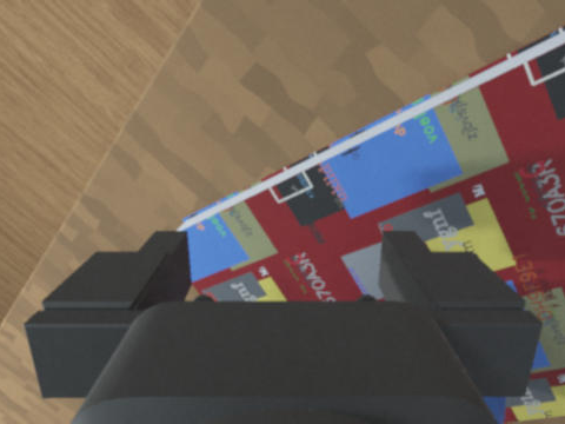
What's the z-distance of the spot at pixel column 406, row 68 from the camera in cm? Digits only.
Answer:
14.4
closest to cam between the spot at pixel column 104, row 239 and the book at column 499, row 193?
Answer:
book at column 499, row 193
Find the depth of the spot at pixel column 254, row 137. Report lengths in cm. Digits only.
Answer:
17.2
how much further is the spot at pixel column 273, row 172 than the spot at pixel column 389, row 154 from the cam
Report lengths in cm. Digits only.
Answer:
4.1
